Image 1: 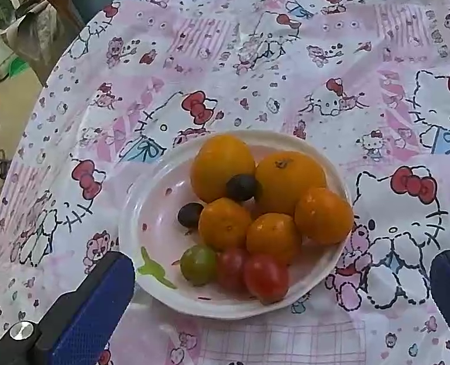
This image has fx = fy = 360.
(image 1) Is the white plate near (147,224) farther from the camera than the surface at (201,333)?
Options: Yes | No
Yes
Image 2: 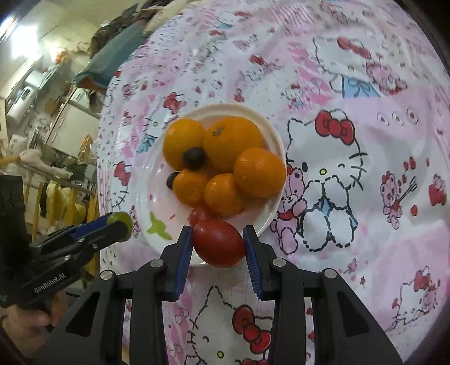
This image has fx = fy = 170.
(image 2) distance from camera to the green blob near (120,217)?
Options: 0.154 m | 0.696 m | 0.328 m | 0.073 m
0.154 m
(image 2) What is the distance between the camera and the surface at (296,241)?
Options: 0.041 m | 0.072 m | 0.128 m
0.128 m
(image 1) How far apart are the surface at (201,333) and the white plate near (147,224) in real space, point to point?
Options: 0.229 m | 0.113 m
0.113 m
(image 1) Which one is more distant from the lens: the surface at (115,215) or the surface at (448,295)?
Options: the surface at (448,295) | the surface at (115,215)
the surface at (115,215)
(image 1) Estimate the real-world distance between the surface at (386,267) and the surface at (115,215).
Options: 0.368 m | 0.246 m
0.246 m
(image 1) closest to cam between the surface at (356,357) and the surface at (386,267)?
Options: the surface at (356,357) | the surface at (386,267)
the surface at (356,357)
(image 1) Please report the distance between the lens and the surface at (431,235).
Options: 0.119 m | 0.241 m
0.241 m
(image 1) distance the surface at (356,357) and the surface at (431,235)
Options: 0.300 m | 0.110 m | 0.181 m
0.110 m
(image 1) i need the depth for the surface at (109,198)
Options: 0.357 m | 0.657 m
0.357 m
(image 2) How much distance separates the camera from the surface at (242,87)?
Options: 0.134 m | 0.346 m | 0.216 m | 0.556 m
0.216 m
